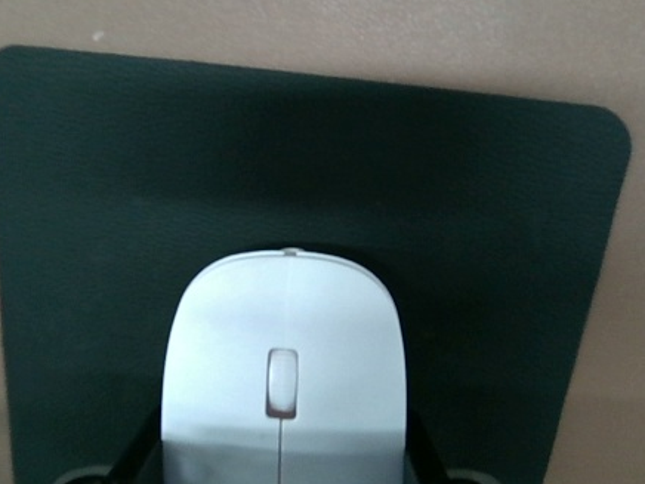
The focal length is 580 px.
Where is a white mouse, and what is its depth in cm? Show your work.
Pixel: (283, 363)
Endpoints: (163, 408), (406, 408)
Size in the image = 406 - 163 = 243 px
Physical size: about 6.0 cm
Distance from the camera = focal length * physical size / size in the image = 580 * 6.0 / 243 = 14.3 cm
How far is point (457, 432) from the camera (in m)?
0.17
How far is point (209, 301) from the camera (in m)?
0.14
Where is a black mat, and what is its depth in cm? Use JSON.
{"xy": [67, 230], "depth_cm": 15.5}
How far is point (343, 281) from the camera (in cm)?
14.2
